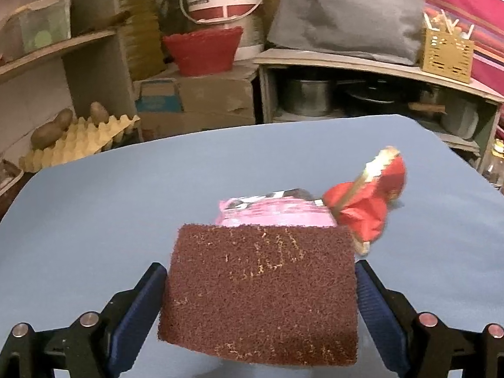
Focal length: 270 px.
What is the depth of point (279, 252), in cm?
11.3
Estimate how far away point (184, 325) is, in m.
0.10
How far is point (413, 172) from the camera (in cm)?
30.2
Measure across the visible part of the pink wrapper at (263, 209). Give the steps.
Physical size ≈ 9.4 cm
Opposite edges: (219, 210), (327, 209)
Size in the image = √((327 − 219)² + (210 − 209)²) = 108 px
